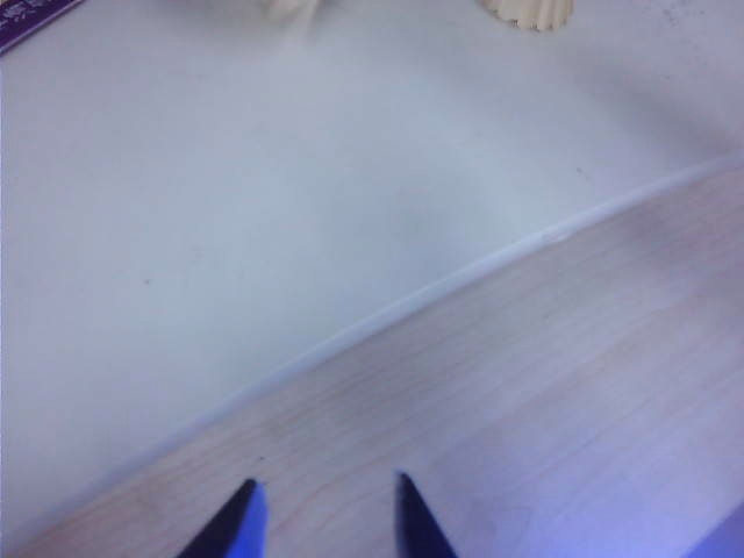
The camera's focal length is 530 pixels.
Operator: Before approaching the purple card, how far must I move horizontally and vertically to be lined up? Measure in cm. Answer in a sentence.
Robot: The move is 16.9 cm to the left and 6.3 cm up.
